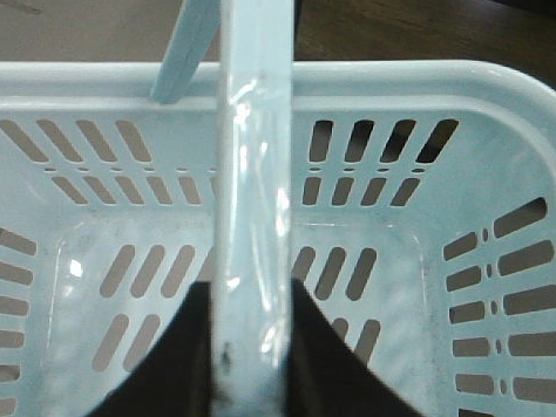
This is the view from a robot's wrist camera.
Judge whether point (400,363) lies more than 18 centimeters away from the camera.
Yep

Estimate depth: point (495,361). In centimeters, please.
26.5 centimeters

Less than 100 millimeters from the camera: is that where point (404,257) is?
Nope

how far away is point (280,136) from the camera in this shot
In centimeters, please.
10.9 centimeters

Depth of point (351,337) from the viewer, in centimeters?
32.5 centimeters

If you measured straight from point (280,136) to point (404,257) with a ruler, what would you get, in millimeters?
239 millimeters

